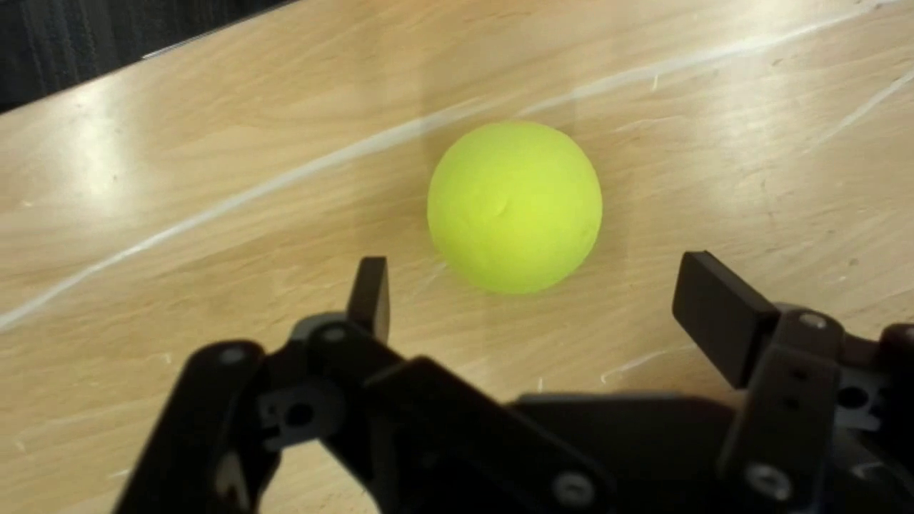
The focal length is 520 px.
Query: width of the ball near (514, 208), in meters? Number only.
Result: 0.058
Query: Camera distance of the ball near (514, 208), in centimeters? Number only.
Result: 16.3
